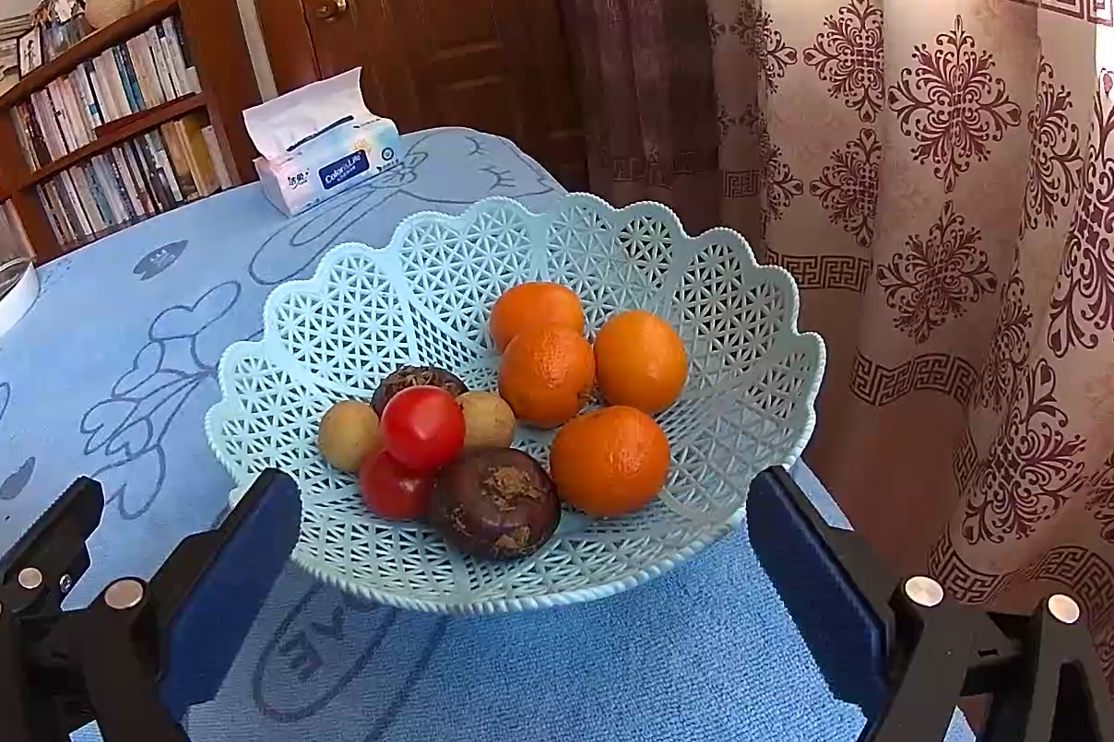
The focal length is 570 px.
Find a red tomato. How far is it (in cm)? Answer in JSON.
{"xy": [424, 418], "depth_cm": 17.2}
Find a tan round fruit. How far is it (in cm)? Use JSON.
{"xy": [348, 429], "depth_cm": 19.6}
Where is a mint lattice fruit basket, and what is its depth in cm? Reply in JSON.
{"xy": [414, 300], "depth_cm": 27.5}
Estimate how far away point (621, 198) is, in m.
1.082
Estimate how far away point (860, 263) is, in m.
0.631
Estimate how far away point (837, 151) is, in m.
0.575
